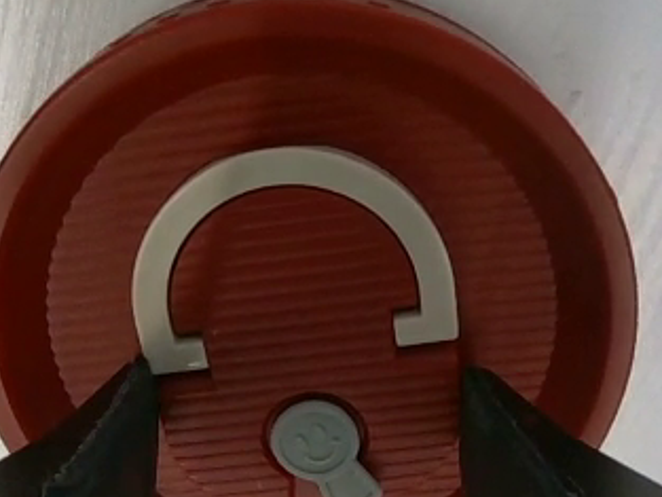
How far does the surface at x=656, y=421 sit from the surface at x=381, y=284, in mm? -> 74
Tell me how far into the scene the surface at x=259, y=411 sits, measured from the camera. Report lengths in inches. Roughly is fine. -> 6
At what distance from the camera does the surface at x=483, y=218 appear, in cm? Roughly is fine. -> 14
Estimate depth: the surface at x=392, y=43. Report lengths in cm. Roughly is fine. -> 12
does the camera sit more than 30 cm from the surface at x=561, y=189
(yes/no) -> No.
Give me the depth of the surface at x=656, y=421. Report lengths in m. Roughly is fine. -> 0.17
